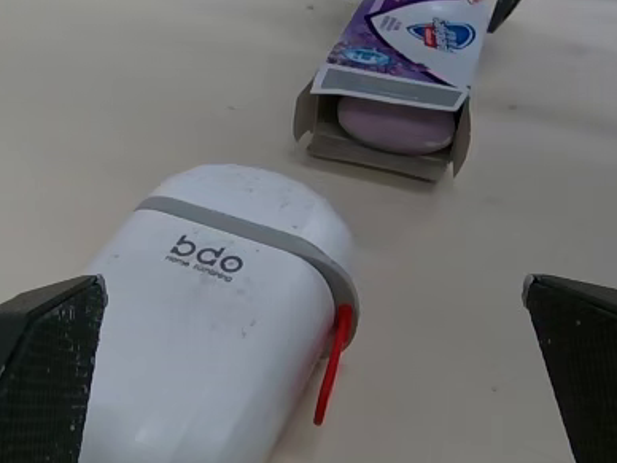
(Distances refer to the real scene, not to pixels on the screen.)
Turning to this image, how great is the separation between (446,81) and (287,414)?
154 mm

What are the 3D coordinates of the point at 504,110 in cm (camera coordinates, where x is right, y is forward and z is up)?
(9.5, 31.4, 5.9)

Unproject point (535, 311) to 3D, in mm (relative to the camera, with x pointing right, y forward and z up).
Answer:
(36, 103, -13)

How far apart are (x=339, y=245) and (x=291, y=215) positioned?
1.6cm

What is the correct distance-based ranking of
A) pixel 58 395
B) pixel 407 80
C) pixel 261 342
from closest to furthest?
pixel 58 395, pixel 261 342, pixel 407 80

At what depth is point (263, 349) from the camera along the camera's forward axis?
14.3 cm

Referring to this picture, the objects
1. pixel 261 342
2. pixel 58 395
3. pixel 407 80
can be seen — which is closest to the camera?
pixel 58 395

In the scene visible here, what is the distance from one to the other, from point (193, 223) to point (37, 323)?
0.323ft

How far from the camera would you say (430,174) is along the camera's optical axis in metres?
0.26

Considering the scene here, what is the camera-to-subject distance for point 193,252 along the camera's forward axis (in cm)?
16.2

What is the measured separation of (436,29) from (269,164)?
91 millimetres

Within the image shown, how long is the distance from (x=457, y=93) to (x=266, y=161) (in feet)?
0.27

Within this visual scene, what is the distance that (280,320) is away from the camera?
15.0cm

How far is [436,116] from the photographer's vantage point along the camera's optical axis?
24.8 cm

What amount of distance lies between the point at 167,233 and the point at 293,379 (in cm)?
5.2

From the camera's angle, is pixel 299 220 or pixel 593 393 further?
pixel 299 220

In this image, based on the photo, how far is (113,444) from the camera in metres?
0.12

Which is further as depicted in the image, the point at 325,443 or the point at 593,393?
the point at 325,443

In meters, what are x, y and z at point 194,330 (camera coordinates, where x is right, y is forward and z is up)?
(-0.027, 0.144, -0.023)

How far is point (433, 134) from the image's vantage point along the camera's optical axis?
0.823 feet

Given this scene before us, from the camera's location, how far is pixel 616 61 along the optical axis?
0.35m

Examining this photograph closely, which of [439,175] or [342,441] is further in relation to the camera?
[439,175]

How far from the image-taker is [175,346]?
14.0 cm
